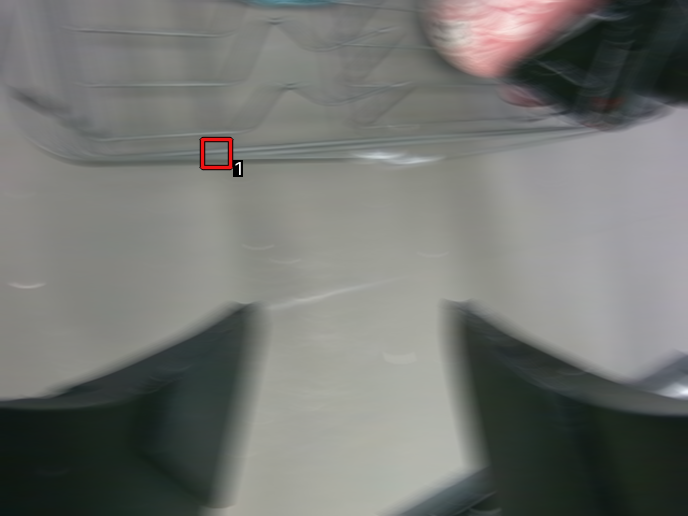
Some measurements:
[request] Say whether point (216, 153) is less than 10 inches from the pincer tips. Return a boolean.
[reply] True
